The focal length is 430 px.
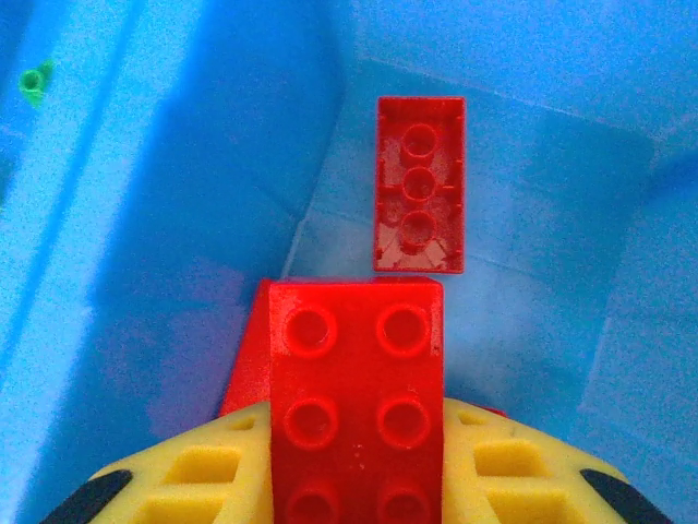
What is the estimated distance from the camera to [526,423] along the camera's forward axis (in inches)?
6.42

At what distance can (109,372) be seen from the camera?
0.078 m

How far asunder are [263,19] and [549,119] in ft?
0.417

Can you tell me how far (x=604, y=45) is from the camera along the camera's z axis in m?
0.129

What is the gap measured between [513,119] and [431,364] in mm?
135

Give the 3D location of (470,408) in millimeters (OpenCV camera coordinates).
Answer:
(24, 29, 84)

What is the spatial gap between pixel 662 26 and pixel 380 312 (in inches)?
4.65

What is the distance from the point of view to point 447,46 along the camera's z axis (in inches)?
6.00

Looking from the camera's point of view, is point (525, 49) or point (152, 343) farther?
point (525, 49)

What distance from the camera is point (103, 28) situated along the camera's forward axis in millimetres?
71

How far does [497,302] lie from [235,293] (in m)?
0.102

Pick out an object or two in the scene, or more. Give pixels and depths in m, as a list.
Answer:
- red brick (353, 405): 0.072 m

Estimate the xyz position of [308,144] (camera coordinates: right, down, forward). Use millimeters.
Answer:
(-15, -42, 150)

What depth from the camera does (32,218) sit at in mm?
69

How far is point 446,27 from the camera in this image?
5.63 inches

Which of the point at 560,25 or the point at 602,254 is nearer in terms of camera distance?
the point at 560,25

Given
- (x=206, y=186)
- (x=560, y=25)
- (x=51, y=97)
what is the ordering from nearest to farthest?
(x=51, y=97)
(x=206, y=186)
(x=560, y=25)

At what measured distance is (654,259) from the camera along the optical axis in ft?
0.478
